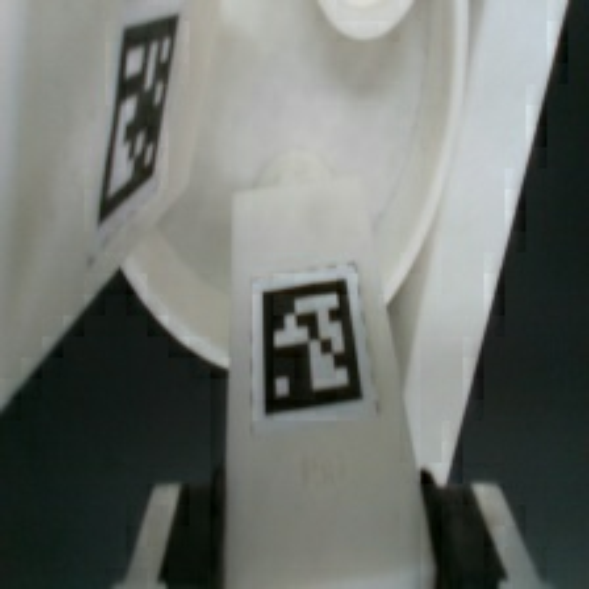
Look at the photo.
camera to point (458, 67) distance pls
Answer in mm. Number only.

109

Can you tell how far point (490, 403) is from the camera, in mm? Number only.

170

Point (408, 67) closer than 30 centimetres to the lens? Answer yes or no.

Yes.

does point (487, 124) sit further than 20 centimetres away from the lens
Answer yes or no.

No.

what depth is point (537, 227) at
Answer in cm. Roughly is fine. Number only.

15

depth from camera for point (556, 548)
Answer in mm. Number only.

189

